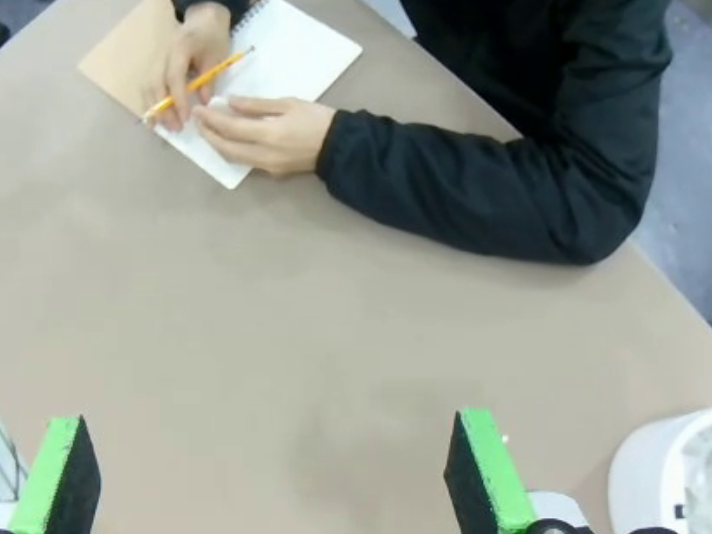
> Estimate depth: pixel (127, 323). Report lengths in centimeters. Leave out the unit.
59
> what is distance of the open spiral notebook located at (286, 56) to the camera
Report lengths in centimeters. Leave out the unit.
66
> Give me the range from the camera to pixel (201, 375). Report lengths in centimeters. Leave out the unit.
57
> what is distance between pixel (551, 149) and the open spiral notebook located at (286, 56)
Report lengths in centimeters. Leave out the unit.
30
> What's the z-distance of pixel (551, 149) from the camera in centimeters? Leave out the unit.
53
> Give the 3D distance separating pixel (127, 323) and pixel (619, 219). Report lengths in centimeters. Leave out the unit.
47
